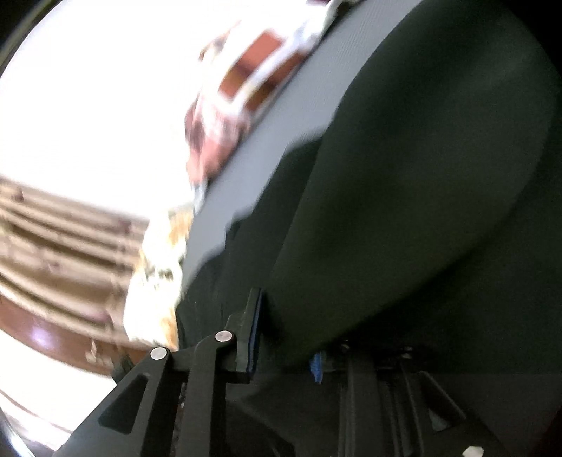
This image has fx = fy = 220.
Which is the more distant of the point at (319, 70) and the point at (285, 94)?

The point at (285, 94)

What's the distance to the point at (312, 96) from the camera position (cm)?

~23.8 cm

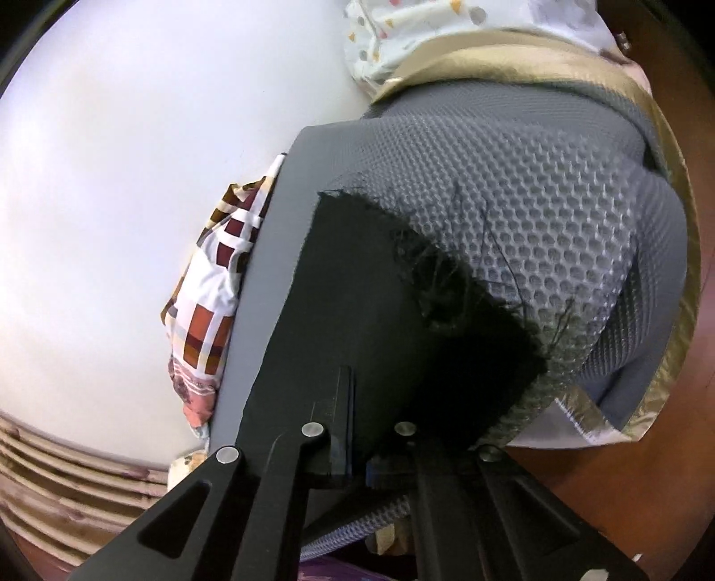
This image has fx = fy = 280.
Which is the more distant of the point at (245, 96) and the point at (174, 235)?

The point at (174, 235)

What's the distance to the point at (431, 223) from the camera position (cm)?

~12.5 cm

